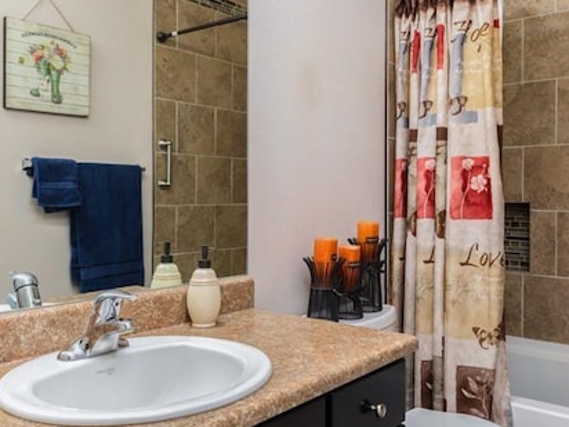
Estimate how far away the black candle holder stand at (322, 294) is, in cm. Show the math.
Edges: (311, 257), (314, 318)
Real size: about 19.8 cm
Size in the image = sqrt((314 - 311)^2 + (318 - 257)^2) = 61 px
Focal length: about 570 px
Depth = focal length * real size / size in the image = 570 * 19.8 / 61 = 185.0 cm
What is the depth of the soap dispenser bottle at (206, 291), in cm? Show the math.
Edges: (204, 245), (203, 328)
Real size: about 20.3 cm
Size in the image = sqrt((204 - 203)^2 + (328 - 245)^2) = 83 px
Depth = focal length * real size / size in the image = 570 * 20.3 / 83 = 139.4 cm
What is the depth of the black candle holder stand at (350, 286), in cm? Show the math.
Edges: (348, 263), (351, 320)
Real size: about 19.0 cm
Size in the image = sqrt((351 - 348)^2 + (320 - 263)^2) = 57 px
Depth = focal length * real size / size in the image = 570 * 19.0 / 57 = 190.0 cm
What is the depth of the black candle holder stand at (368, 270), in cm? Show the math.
Edges: (367, 237), (373, 313)
Real size: about 26.4 cm
Size in the image = sqrt((373 - 367)^2 + (313 - 237)^2) = 76 px
Depth = focal length * real size / size in the image = 570 * 26.4 / 76 = 198.0 cm
